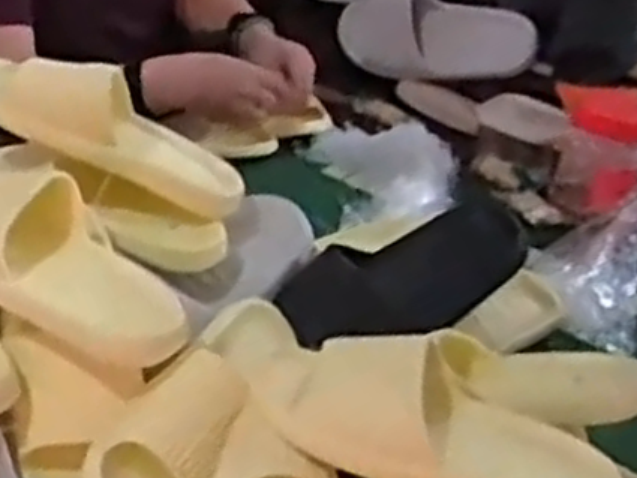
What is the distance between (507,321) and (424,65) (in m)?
0.640

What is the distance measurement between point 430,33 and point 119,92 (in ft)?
2.784

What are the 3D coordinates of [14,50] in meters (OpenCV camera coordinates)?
(-0.411, -0.255, 1.433)

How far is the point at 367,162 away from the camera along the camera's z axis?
145.3cm

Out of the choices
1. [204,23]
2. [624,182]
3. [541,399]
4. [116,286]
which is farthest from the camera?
[204,23]

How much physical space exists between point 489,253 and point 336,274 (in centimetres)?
14.3

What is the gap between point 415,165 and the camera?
4.714ft

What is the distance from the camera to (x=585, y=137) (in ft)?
4.636

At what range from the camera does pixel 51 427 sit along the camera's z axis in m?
0.771

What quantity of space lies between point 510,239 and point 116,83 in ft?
1.245

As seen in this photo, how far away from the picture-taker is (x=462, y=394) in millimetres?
780

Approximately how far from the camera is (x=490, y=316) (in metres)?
1.127

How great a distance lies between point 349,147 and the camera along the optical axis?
1.477 meters

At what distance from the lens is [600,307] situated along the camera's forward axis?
1.211 meters

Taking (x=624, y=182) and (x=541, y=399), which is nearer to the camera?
(x=541, y=399)

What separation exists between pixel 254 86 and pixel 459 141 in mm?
358

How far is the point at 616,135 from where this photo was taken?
1.394 metres

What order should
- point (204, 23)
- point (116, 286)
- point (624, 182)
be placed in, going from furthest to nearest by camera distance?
point (204, 23) > point (624, 182) > point (116, 286)

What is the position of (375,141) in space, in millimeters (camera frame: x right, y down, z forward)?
(74, -133, 1487)

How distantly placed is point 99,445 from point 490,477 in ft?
0.851

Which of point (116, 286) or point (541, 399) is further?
point (541, 399)

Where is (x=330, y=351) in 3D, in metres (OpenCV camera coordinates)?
(0.006, 0.076, 0.754)

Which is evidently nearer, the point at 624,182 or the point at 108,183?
the point at 108,183
